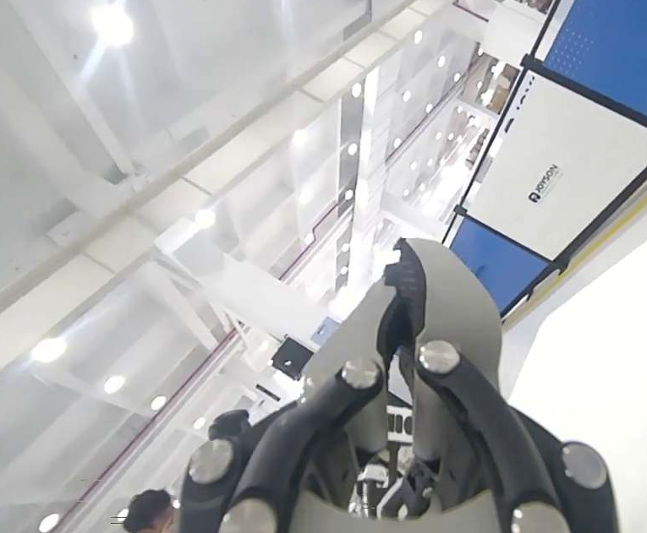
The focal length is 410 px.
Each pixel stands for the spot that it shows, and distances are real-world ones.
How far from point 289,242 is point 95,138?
10.217ft

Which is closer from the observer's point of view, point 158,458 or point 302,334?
point 302,334

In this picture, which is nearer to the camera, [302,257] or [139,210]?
[139,210]

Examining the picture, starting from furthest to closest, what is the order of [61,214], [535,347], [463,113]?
[463,113] → [61,214] → [535,347]

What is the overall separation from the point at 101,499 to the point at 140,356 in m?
2.137

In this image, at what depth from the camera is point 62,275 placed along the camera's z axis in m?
4.392

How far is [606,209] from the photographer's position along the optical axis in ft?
7.483

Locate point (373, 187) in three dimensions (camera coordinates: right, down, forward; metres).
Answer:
(1.045, -1.484, 7.163)

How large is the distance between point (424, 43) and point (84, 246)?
585.3cm

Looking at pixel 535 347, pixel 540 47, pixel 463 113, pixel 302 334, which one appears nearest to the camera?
pixel 535 347

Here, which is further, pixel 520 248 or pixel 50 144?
pixel 50 144

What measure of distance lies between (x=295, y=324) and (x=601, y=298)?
4807 millimetres

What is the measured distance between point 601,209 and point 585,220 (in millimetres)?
152

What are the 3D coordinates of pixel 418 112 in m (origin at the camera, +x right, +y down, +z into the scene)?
(1.889, -2.930, 7.107)

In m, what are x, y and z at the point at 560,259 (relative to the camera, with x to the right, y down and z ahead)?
(1.948, -0.058, 2.786)

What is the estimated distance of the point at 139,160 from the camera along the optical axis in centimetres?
484.2

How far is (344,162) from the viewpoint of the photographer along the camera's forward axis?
6.850 m

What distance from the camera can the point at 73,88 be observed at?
391.3cm

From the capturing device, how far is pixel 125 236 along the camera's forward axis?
15.499 feet

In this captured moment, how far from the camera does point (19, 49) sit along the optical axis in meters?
3.542

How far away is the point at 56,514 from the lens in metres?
6.089

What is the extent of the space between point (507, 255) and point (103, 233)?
4246 millimetres

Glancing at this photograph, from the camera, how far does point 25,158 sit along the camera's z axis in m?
3.985
